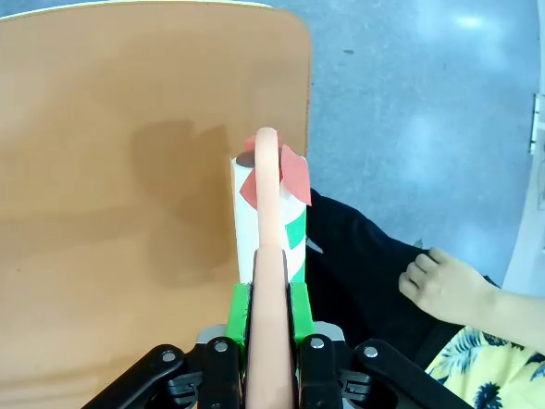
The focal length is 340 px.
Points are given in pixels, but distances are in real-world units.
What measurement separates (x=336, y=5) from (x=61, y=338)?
1281 mm

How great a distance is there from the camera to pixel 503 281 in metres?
2.645

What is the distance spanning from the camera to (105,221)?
9.16 inches

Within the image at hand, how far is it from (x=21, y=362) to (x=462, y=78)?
1967 mm

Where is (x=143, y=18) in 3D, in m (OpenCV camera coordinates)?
(-0.090, -0.133, 0.201)

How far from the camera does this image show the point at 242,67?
24.4 centimetres

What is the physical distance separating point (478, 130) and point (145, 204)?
2011 millimetres

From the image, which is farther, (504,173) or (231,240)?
(504,173)

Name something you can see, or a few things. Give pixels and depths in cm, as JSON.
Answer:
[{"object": "table", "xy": [92, 172], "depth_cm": 21.8}]

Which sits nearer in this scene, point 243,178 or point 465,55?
point 243,178

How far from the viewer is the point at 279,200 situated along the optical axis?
160 mm

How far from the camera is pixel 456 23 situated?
1381 mm

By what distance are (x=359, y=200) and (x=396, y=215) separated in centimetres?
27.4

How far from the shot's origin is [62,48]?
0.182m

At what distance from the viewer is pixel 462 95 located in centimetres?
154.3

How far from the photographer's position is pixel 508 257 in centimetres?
249.3

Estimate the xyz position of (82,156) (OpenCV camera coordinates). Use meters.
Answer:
(-0.135, -0.035, 0.212)

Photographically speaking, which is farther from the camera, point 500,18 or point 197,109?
point 500,18
